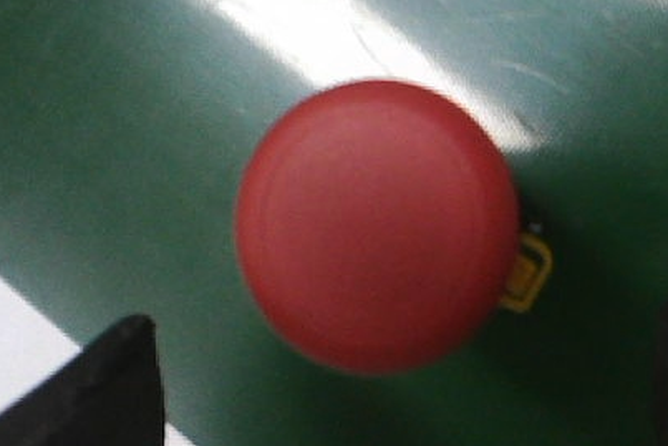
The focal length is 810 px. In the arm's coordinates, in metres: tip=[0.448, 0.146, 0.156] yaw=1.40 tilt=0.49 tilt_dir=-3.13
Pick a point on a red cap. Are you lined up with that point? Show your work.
Red cap: pixel (375, 223)
Going straight down, the gripper lands at: (423, 374)
Gap right in the image ≈ -0.006 m
Gap up in the image ≈ 0.021 m
Image right, in the arm's axes = (cos(yaw), sin(yaw)) = (cos(1.40), sin(1.40)) = (0.170, 0.985)
Image up, in the arm's axes = (-sin(yaw), cos(yaw)) = (-0.985, 0.170)
Move = gap right × image right + gap up × image up = -0.006 × (0.170, 0.985) + 0.021 × (-0.985, 0.170) = (-0.022, -0.002) m
Target = tip + move = (0.448, 0.146) + (-0.022, -0.002) = (0.426, 0.144) m
Length of the move = √((-0.022)² + (-0.002)²) = 0.022 m
Lined up (within 0.02 m)? 0.022 ≥ 0.02, so no
